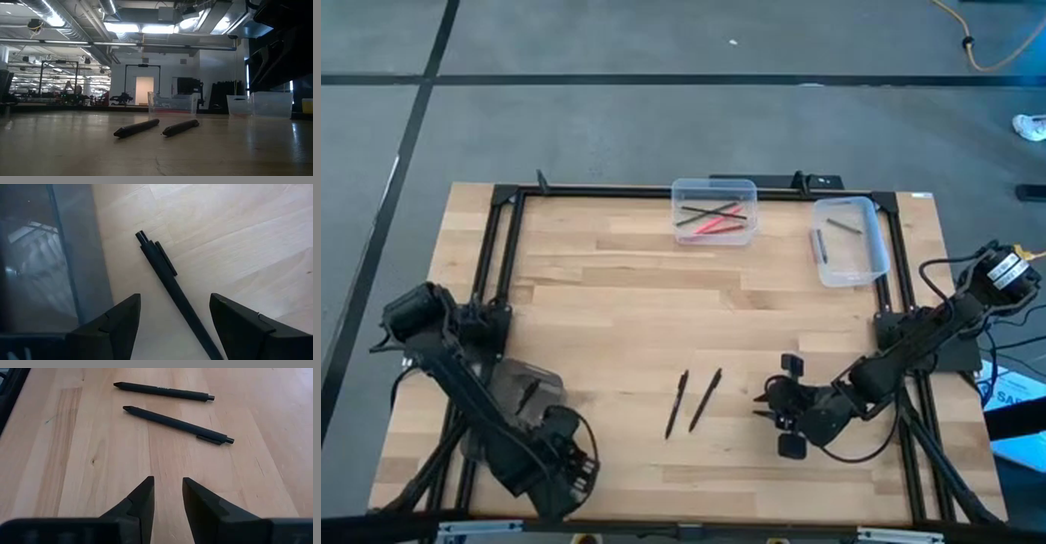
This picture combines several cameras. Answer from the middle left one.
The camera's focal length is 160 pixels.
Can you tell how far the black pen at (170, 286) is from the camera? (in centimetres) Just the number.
13
